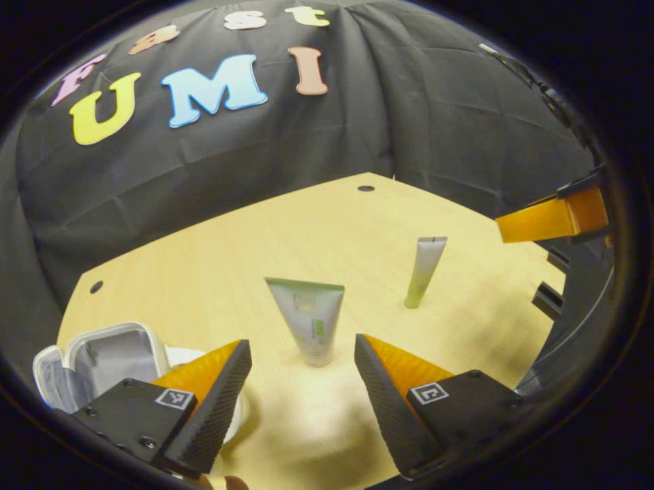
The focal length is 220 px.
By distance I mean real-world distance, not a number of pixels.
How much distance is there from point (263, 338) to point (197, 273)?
25.8cm

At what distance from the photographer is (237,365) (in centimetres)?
10.3

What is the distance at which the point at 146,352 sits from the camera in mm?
217

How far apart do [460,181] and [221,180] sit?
3.115ft

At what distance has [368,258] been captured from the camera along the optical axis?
415 mm

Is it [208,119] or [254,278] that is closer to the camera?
[254,278]

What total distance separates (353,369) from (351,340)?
1.90 inches

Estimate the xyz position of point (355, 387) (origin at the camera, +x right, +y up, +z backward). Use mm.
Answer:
(42, -190, -206)

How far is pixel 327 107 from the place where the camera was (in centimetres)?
89.1

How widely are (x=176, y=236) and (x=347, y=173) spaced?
86.3 cm

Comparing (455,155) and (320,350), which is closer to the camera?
(320,350)

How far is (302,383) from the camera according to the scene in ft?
0.706

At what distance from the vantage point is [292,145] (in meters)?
0.895

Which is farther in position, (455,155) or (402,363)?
(455,155)

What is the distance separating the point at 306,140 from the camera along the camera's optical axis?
36.03 inches

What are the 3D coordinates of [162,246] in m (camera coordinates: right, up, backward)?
(-0.517, -0.003, -0.548)

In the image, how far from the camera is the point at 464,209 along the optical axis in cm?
54.9
